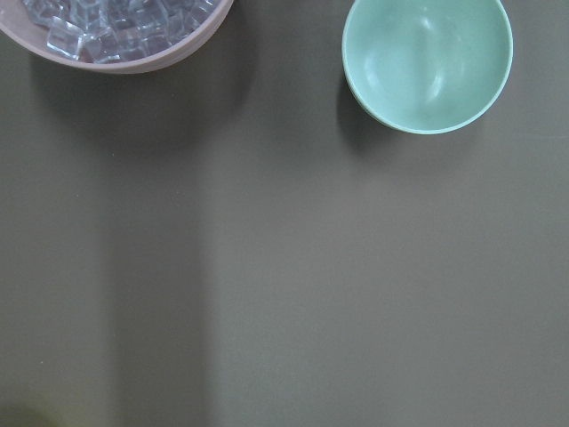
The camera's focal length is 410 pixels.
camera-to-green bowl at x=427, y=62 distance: 37.1 cm
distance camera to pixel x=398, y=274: 38.5 cm
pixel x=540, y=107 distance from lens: 38.3 cm
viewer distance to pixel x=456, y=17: 35.5 cm
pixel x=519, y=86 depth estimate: 38.2 cm
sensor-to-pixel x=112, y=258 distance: 37.5 cm
